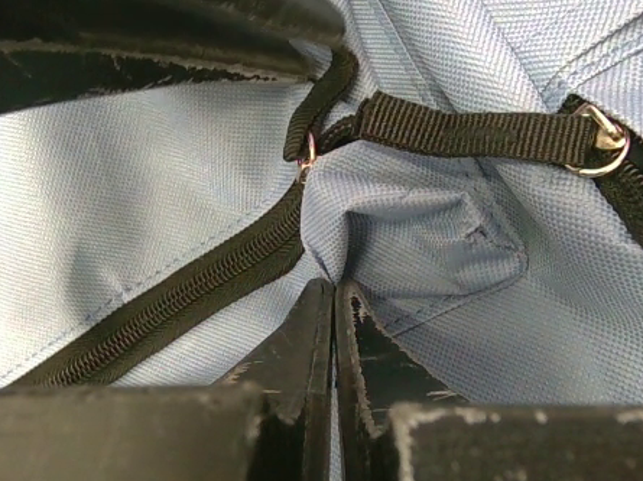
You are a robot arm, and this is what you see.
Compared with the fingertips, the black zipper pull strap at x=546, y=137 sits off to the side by 4.1 centimeters to the right.
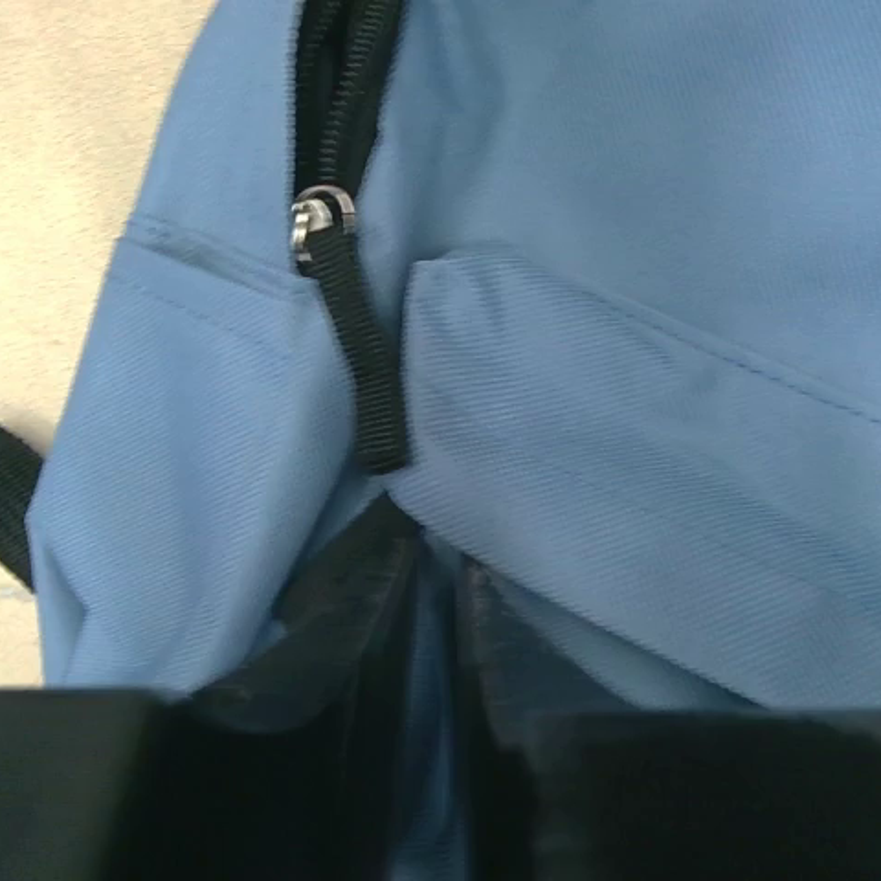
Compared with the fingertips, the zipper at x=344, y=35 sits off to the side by 1.5 centimeters to the left.
